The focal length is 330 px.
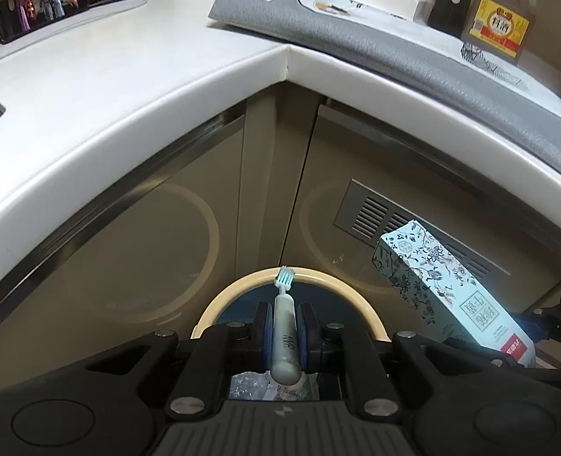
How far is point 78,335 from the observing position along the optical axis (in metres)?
0.236

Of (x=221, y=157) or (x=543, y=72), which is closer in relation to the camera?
(x=221, y=157)

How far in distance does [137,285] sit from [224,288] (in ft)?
0.800

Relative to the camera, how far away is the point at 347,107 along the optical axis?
323 millimetres

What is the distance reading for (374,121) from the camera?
1.039 ft

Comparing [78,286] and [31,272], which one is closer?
[31,272]

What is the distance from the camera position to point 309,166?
403 mm

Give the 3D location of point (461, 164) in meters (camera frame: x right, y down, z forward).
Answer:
(0.178, -0.062, 0.285)

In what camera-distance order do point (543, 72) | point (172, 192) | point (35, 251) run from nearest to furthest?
point (35, 251), point (172, 192), point (543, 72)

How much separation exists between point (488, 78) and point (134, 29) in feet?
1.499

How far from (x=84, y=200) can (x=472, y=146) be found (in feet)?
1.002

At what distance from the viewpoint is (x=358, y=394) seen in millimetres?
63

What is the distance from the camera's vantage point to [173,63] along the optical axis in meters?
0.239

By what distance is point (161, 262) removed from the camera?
0.315m

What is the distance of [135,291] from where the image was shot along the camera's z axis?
0.294 m

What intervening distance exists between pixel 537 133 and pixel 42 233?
15.89 inches

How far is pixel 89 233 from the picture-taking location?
20.5 centimetres

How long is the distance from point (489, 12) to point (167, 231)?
72.4cm

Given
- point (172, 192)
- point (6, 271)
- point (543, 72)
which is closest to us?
point (6, 271)

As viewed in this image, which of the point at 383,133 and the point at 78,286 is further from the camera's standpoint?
the point at 383,133

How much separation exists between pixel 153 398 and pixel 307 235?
16.79 inches

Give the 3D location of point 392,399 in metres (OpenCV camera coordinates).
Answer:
(0.024, 0.036, 0.060)

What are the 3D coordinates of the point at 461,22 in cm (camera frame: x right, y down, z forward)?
(39.5, -45.3, 53.7)
